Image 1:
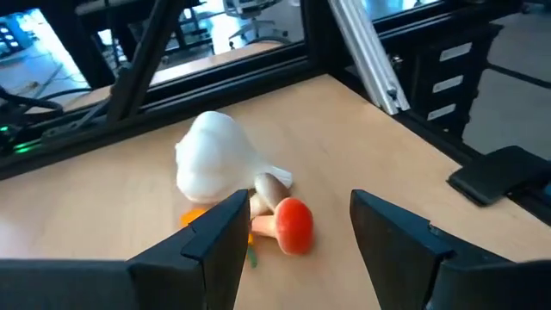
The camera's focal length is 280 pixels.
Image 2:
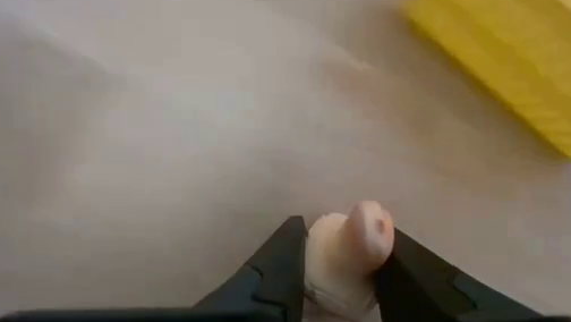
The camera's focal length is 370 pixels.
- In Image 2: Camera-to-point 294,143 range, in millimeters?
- Seen from the camera, point 294,143 lies at a depth of 123 millimeters.
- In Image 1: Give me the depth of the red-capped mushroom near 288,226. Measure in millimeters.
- Judging by eye, the red-capped mushroom near 288,226 is 142 millimeters from the camera.
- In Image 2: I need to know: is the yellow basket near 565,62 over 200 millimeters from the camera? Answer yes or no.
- no
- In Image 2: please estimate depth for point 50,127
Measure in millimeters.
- The depth of point 50,127 is 117 millimeters.
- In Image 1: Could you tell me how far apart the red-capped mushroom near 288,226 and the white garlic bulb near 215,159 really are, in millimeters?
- The direct distance between the red-capped mushroom near 288,226 and the white garlic bulb near 215,159 works out to 60 millimeters.
